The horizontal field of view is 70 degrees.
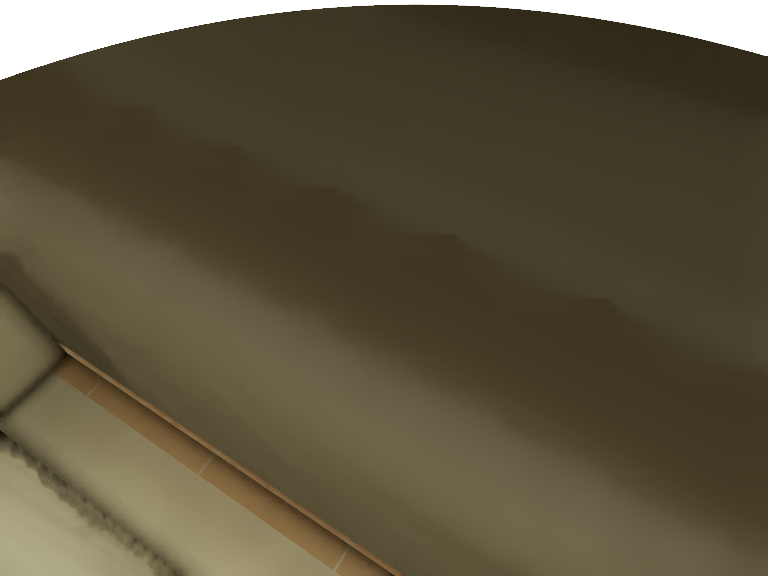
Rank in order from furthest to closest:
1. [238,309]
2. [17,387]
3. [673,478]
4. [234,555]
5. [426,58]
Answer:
[17,387]
[234,555]
[238,309]
[673,478]
[426,58]

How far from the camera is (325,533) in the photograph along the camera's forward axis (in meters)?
1.019

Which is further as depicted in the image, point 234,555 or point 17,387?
point 17,387

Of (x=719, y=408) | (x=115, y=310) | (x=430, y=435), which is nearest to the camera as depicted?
(x=719, y=408)

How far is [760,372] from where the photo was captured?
0.189 metres

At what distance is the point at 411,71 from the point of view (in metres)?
0.179

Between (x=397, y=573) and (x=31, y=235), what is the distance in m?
0.766

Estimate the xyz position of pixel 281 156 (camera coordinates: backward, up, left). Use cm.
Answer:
(-25.2, 6.1, 4.8)

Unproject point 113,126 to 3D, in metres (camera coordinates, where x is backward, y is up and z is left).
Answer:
(-0.323, 0.096, 0.161)

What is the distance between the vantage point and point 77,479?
1090 mm

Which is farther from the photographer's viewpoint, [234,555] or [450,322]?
[234,555]

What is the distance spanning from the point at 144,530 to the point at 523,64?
1132 mm

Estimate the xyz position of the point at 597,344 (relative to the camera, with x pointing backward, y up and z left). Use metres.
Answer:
(-0.226, -0.023, -0.089)

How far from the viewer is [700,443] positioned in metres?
0.235

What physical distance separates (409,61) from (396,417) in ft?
0.952

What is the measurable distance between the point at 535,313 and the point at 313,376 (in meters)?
0.254

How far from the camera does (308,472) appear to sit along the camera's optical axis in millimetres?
736

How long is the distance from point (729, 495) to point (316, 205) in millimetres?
236

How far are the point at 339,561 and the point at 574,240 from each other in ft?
3.152

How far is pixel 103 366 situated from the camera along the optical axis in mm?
1092

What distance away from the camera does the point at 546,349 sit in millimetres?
247

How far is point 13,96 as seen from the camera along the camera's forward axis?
37.1 centimetres

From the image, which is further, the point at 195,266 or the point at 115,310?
the point at 115,310
